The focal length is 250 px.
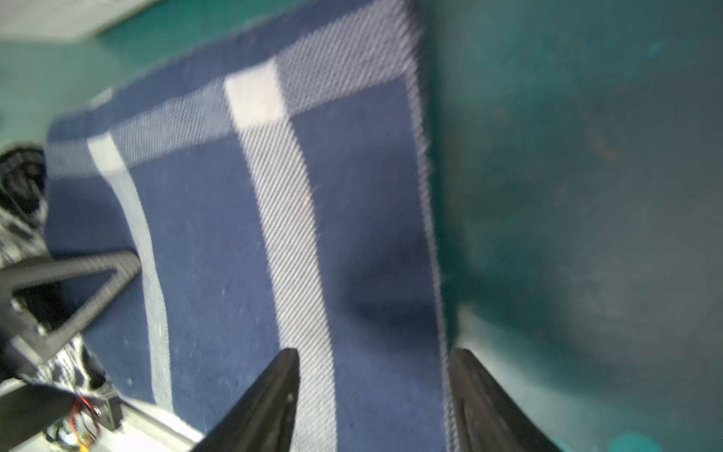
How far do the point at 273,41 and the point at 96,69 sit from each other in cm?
17.6

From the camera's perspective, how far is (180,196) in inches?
5.80

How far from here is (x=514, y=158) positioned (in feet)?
0.316

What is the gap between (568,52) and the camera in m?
0.083

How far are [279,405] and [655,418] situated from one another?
0.133 m

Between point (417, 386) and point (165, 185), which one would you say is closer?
point (417, 386)

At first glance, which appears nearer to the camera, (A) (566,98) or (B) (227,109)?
(A) (566,98)

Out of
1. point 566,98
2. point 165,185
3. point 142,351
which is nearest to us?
point 566,98

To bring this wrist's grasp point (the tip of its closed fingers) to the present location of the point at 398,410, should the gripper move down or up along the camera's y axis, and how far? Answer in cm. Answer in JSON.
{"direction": "down", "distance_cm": 3.1}

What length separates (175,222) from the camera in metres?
0.154

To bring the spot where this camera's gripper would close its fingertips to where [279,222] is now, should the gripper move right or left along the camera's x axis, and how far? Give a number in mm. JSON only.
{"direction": "left", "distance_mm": 40}

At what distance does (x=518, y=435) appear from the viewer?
0.058 meters

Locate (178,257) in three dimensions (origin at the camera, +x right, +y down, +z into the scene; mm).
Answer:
(-117, 20, 161)

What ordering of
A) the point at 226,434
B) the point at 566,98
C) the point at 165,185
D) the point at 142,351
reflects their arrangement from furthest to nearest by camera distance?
1. the point at 142,351
2. the point at 165,185
3. the point at 566,98
4. the point at 226,434

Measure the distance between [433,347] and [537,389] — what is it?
0.144ft

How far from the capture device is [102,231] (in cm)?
18.9

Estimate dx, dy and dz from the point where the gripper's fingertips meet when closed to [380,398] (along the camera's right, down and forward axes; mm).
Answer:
(8, 28, 28)

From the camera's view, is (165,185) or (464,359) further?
(165,185)

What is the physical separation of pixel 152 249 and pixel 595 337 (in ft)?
0.800

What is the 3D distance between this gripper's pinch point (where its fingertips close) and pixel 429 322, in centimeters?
3.6

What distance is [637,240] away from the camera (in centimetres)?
8.6

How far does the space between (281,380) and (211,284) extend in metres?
0.095

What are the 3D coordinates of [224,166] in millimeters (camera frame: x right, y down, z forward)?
(-70, -28, 129)

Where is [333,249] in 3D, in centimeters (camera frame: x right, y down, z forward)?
(-1.3, 1.1, 11.9)

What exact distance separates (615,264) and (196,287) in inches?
8.14

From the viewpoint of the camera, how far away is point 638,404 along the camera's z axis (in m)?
0.092

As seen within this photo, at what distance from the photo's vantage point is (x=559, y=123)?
88 mm
